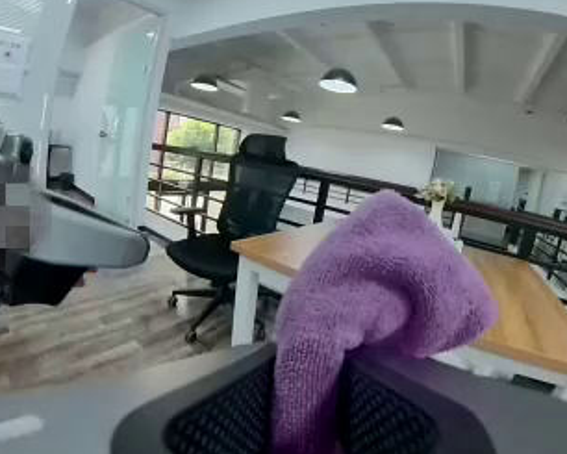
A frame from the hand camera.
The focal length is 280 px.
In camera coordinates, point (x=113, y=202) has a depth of 3.0 m.
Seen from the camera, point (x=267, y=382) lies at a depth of 0.1 m.
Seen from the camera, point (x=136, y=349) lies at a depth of 1.3 m.
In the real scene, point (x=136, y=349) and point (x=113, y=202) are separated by 2.3 m, point to point.
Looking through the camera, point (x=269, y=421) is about 0.1 m away.
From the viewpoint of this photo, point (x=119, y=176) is 2.9 m away.
